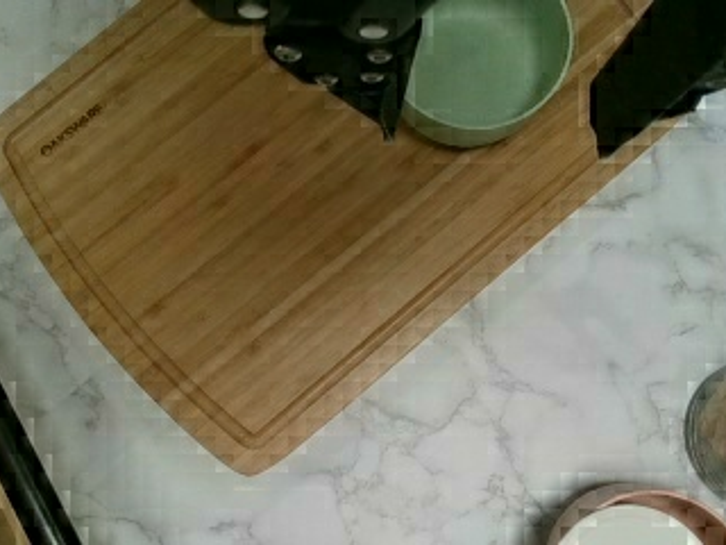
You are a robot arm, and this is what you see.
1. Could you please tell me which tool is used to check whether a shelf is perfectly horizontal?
A spirit level
2. Depth of point (595, 355) from the viewer?
463 mm
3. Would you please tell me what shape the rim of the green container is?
The rim is round.
4. If I drew a straight line from point (78, 194) to the green bowl seen at (488, 62), how long would it be?
283 mm
5. Quick one: depth of the green bowl seen at (488, 62)?
454 mm
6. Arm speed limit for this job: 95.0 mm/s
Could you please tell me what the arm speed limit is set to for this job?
95.0 mm/s
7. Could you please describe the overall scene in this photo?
A wooden cutting board lies at an angle on a white, grey-veined marble-look surface, with a light green bowl near its top. Black gripper parts reach in from the top and right edges. Parts of other round items are visible at the lower right, and a dark bar crosses the lower left corner.
